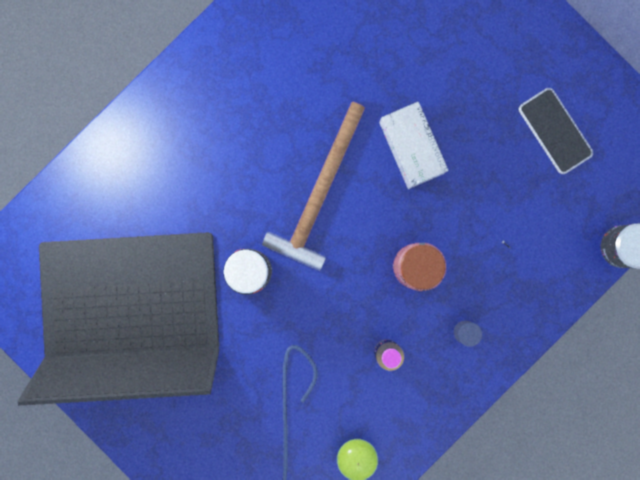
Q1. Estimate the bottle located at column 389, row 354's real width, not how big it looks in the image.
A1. ~0.04 metres.

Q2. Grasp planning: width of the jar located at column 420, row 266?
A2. ~0.08 metres.

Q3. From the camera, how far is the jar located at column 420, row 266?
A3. ~1.77 metres.

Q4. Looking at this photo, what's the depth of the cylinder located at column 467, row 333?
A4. ~1.84 metres.

